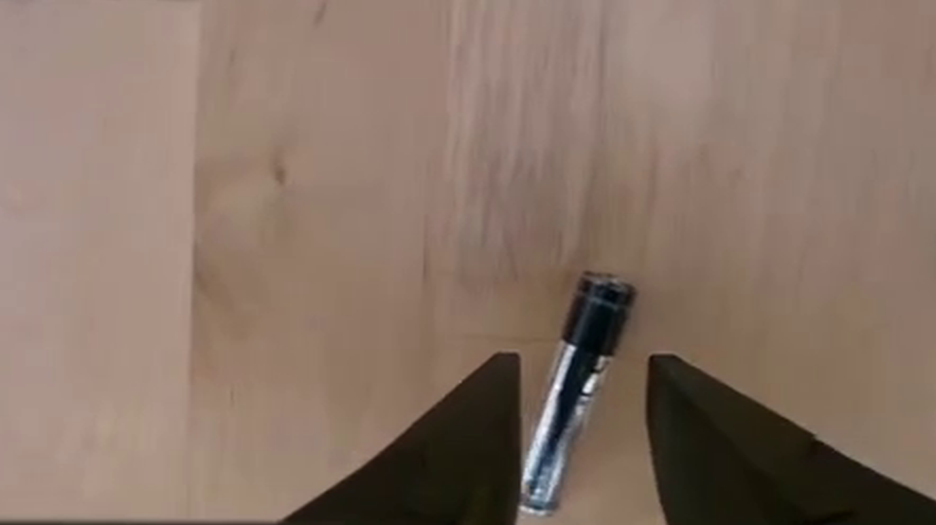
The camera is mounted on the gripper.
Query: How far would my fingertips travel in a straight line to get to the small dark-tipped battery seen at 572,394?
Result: 0.008 metres
